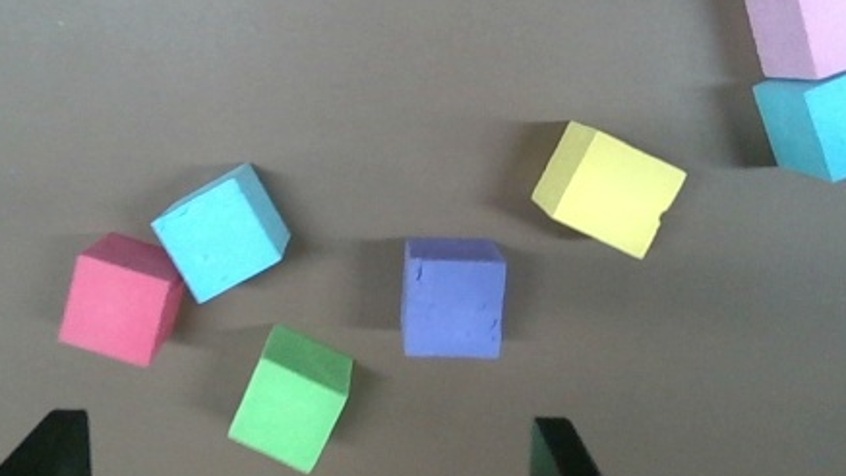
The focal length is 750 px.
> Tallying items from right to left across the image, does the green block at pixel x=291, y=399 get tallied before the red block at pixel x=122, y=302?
yes
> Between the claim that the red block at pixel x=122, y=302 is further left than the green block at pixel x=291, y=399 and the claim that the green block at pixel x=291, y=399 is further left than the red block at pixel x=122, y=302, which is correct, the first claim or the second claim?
the first claim
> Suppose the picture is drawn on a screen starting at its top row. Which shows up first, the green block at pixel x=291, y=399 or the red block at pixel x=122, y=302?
the red block
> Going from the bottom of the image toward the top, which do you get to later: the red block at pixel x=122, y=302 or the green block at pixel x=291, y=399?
the red block
